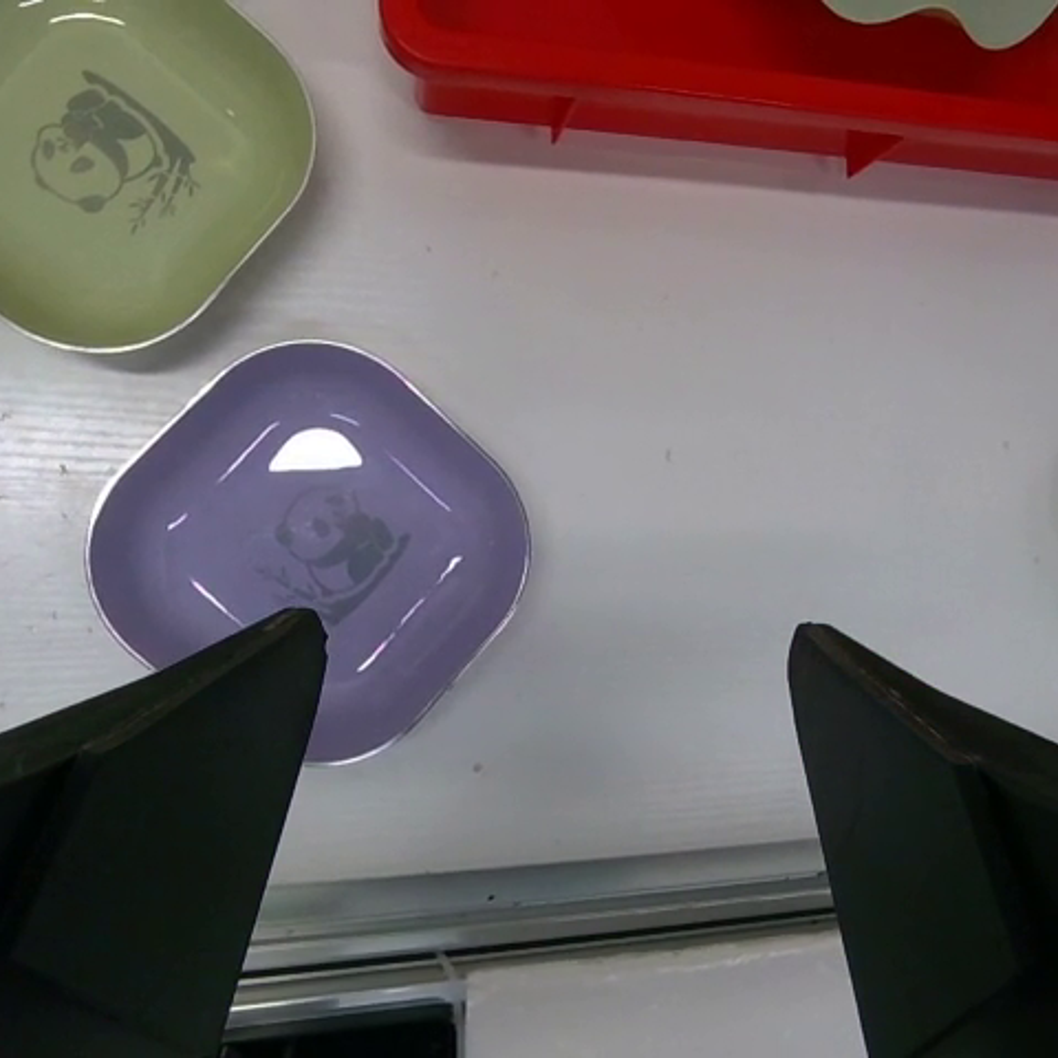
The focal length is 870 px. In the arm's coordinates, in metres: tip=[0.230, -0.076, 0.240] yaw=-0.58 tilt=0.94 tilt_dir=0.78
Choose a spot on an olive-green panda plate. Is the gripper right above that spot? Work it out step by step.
Olive-green panda plate: at (93, 155)
Spot straight below the gripper: (430, 587)
Gap right in the picture ≈ -0.134 m
Gap up in the picture ≈ 0.169 m
Picture right, in the arm's axes = (cos(yaw), sin(yaw)) = (cos(-0.58), sin(-0.58)) = (0.836, -0.548)
Picture up, in the arm's axes = (-sin(yaw), cos(yaw)) = (0.548, 0.836)
Move = gap right × picture right + gap up × picture up = -0.134 × (0.836, -0.548) + 0.169 × (0.548, 0.836) = (-0.019, 0.215) m
New position = tip + move = (0.230, -0.076) + (-0.019, 0.215) = (0.211, 0.139) m
Distance to move = √((-0.019)² + 0.215²) = 0.216 m
Lined up (within 0.02 m)? 0.216 ≥ 0.02, so no
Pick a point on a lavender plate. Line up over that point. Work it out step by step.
Lavender plate: at (309, 483)
Spot straight below the gripper: (430, 587)
Gap right in the picture ≈ -0.051 m
Gap up in the picture ≈ 0.043 m
Picture right, in the arm's axes = (cos(yaw), sin(yaw)) = (cos(-0.58), sin(-0.58)) = (0.836, -0.548)
Picture up, in the arm's axes = (-sin(yaw), cos(yaw)) = (0.548, 0.836)
Move = gap right × picture right + gap up × picture up = -0.051 × (0.836, -0.548) + 0.043 × (0.548, 0.836) = (-0.019, 0.064) m
New position = tip + move = (0.230, -0.076) + (-0.019, 0.064) = (0.211, -0.012) m
Distance to move = √((-0.019)² + 0.064²) = 0.067 m
Lined up already (within 0.02 m)? 0.067 ≥ 0.02, so no
